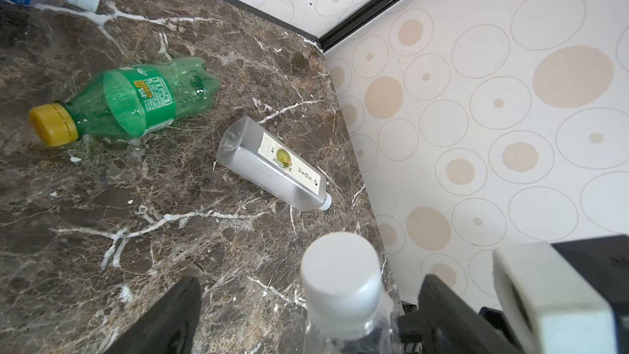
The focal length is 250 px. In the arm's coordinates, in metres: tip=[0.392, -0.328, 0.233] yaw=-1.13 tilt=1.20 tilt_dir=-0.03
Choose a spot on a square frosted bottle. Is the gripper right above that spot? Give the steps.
Square frosted bottle: pixel (271, 164)
Going straight down, the gripper lands at: (305, 292)
Error right in the image: about 0.113 m (as if seen from straight overhead; perspective puts the point's pixel left of the landing spot)
Error up in the image: about 0.143 m
Image right, in the arm's axes = (cos(yaw), sin(yaw)) = (cos(-1.13), sin(-1.13)) = (0.427, -0.904)
Image up, in the arm's axes = (-sin(yaw), cos(yaw)) = (0.904, 0.427)
Move = error right * image right + error up * image up = 0.113 * (0.427, -0.904) + 0.143 * (0.904, 0.427) = (0.178, -0.041) m
New position = tip + move = (0.392, -0.328) + (0.178, -0.041) = (0.570, -0.369) m
Length of the move = sqrt(0.178^2 + (-0.041)^2) = 0.183 m
Lined up (within 0.02 m)? 0.183 >= 0.02, so no
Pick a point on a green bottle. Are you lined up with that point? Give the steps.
Green bottle: pixel (135, 99)
Going straight down, the gripper lands at: (305, 292)
Error right in the image: about -0.047 m
Error up in the image: about 0.144 m
Image right, in the arm's axes = (cos(yaw), sin(yaw)) = (cos(-1.13), sin(-1.13)) = (0.427, -0.904)
Image up, in the arm's axes = (-sin(yaw), cos(yaw)) = (0.904, 0.427)
Move = error right * image right + error up * image up = -0.047 * (0.427, -0.904) + 0.144 * (0.904, 0.427) = (0.110, 0.104) m
New position = tip + move = (0.392, -0.328) + (0.110, 0.104) = (0.502, -0.224) m
Length of the move = sqrt(0.110^2 + 0.104^2) = 0.151 m
Lined up (within 0.02 m)? 0.151 >= 0.02, so no
